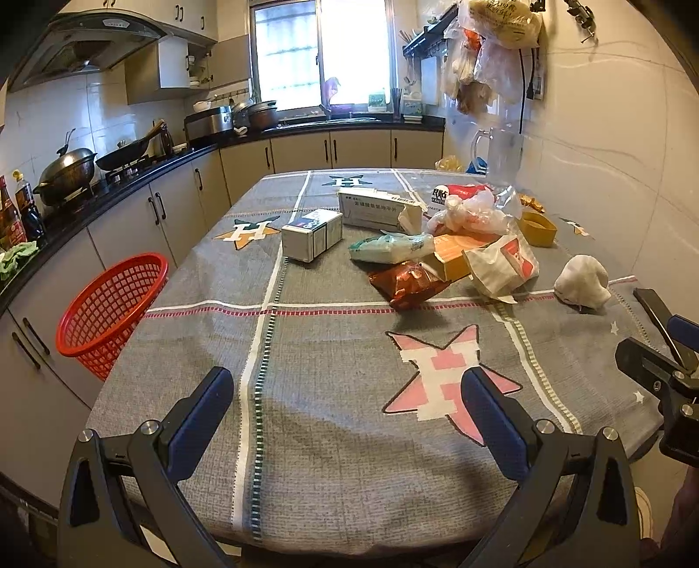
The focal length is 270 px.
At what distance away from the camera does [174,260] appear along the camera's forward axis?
1055 mm

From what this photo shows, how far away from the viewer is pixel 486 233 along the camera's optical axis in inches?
10.62

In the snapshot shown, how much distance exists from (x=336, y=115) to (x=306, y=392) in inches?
80.09

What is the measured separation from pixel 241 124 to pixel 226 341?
6.841 feet

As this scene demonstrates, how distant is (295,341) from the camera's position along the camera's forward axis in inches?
7.85

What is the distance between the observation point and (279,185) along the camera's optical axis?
537 millimetres

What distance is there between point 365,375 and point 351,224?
0.239 m

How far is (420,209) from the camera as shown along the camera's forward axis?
29.4 centimetres

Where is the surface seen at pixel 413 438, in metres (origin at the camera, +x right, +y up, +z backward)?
(0.038, -0.084, -0.134)

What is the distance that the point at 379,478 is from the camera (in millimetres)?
115

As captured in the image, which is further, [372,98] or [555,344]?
[372,98]

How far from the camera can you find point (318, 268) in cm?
27.9

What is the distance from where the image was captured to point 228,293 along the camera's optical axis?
246mm

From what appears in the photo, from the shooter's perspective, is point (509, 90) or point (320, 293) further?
point (509, 90)

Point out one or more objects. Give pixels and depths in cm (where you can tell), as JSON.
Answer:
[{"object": "red mesh basket", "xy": [112, 306]}, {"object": "brown snack wrapper", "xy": [404, 282], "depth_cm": 20.0}, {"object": "pale tissue pack", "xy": [391, 247], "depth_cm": 22.7}, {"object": "crumpled white wad", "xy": [583, 280]}, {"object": "counter", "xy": [100, 203]}, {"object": "table", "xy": [332, 358], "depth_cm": 18.6}]

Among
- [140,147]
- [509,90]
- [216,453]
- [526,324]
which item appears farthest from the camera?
[140,147]

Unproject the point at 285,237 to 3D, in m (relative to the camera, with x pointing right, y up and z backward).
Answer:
(-0.066, 0.056, -0.274)

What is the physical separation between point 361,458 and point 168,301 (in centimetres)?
23.9
